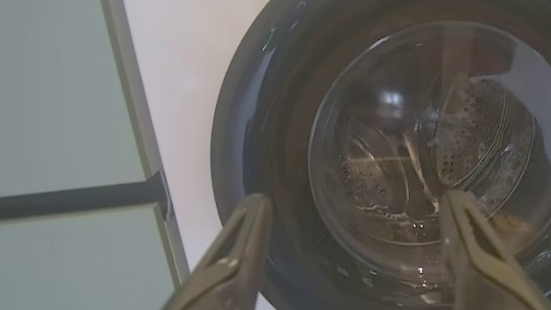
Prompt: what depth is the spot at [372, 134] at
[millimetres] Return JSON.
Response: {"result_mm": 464}

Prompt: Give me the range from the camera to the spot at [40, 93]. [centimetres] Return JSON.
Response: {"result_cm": 47.3}

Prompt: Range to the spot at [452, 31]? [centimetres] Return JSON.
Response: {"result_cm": 41.0}

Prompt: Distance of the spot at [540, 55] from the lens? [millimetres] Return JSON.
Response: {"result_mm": 394}

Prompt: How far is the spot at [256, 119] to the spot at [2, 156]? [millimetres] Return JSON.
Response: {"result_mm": 270}

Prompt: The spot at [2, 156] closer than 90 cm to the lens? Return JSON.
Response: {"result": true}

